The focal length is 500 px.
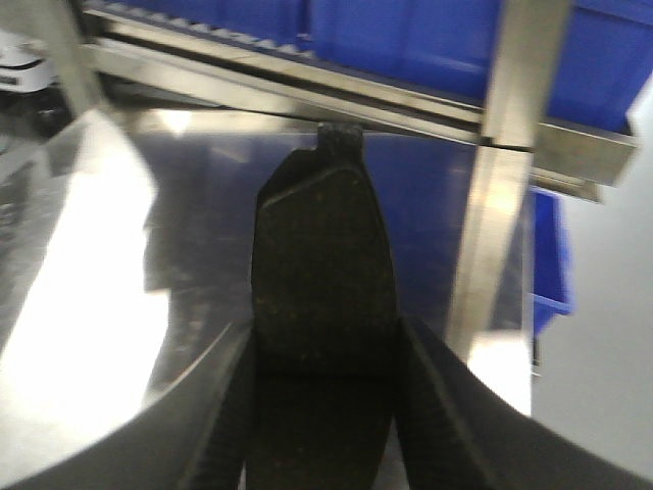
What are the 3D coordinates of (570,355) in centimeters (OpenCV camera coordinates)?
(67.6, 35.3, 140.9)

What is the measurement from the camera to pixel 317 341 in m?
0.11

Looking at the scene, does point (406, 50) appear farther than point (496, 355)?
Yes

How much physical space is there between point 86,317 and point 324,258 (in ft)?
1.33

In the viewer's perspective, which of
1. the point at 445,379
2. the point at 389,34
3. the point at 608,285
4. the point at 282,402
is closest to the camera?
the point at 445,379

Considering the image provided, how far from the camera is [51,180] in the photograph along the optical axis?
0.60m

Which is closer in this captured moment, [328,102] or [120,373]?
[120,373]

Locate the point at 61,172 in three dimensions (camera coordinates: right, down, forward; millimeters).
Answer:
(-319, -68, 609)

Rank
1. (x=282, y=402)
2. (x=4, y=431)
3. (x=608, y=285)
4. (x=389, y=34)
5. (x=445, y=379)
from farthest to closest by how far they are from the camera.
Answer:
(x=608, y=285), (x=389, y=34), (x=4, y=431), (x=282, y=402), (x=445, y=379)

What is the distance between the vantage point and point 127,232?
0.53m

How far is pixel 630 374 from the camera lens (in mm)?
1359

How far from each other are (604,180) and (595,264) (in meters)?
1.08

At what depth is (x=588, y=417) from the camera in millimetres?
1296

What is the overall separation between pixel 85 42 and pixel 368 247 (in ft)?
2.51

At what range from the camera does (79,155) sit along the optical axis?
25.00 inches

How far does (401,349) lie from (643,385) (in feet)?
4.98

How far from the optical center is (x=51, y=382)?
0.40 m

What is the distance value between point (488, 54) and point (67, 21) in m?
0.57

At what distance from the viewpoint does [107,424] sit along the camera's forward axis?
37.7 centimetres

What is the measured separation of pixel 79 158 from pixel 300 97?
29.6 cm

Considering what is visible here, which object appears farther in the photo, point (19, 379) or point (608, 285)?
point (608, 285)

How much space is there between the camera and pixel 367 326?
110 mm

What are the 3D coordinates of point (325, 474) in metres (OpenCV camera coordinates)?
(0.000, 0.057, 0.117)
